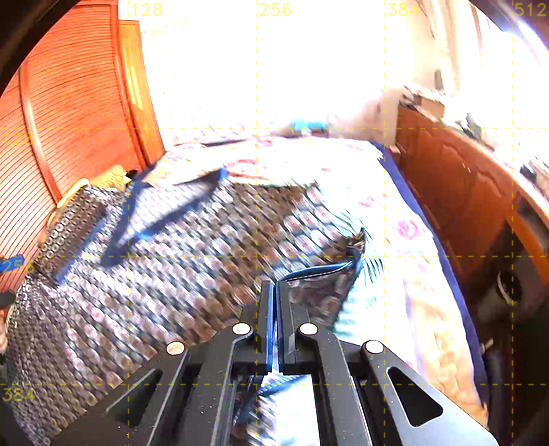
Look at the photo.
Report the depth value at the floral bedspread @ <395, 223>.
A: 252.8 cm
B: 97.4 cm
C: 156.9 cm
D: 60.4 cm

D

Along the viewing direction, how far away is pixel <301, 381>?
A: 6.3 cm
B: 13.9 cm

B

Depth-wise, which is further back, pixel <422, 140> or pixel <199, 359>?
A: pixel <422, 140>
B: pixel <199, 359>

A

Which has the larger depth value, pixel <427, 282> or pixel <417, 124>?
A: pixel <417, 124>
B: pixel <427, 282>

A

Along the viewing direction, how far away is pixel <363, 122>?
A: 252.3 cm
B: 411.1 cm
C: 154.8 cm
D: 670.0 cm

C

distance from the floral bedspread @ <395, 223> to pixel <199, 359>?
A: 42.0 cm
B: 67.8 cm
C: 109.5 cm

B

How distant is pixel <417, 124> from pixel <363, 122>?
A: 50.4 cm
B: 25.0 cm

A

